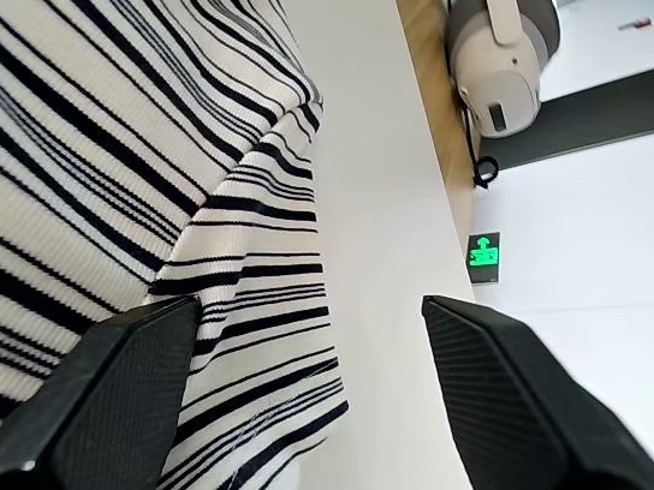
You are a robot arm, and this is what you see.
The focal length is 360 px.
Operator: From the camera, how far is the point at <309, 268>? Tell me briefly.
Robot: 15.5 cm.
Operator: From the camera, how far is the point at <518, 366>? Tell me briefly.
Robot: 5.9 cm.
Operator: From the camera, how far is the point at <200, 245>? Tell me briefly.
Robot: 10.5 cm.
